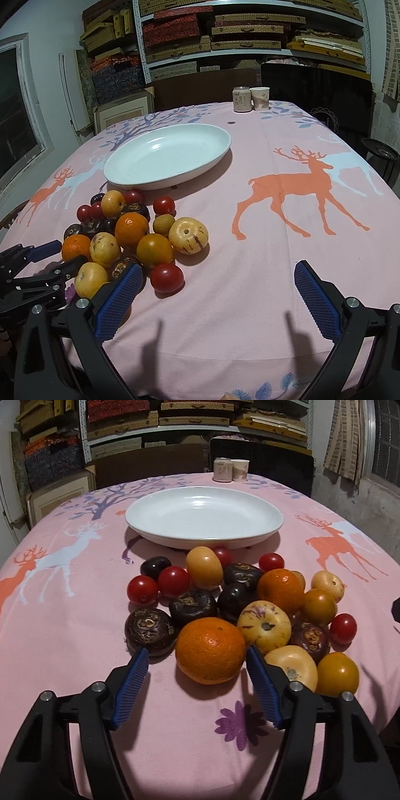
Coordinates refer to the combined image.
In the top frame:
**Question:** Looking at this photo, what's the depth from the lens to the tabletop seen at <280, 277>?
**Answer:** About 15.7 centimeters from the camera.

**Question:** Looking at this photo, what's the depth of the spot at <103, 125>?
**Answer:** About 153.2 centimeters from the camera.

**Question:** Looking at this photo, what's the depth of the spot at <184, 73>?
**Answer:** About 131.2 centimeters from the camera.

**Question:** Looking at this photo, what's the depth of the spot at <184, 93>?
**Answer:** About 136.8 centimeters from the camera.

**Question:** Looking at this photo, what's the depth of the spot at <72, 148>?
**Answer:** About 138.0 centimeters from the camera.

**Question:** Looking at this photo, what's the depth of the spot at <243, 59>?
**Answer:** About 119.4 centimeters from the camera.

